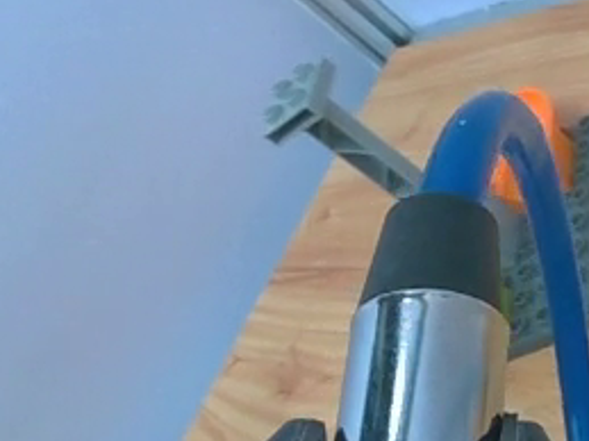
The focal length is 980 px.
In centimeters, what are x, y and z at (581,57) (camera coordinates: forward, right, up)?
(54.8, 16.3, 9.2)

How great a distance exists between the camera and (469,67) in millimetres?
652

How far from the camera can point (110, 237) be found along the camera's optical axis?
73.2 centimetres

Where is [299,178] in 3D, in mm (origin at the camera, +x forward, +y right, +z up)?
(795, 7, 32)

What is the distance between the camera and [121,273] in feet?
2.407

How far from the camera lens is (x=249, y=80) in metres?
0.780

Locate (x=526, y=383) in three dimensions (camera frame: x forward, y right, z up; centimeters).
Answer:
(43.0, 10.6, -7.4)

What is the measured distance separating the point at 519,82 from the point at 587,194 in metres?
0.153

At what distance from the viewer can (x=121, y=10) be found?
2.433 ft

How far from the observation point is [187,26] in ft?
2.501

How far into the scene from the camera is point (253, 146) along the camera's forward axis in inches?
30.74

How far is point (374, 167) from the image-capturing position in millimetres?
457

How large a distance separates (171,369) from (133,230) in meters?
0.106

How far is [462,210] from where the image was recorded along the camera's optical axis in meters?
0.144
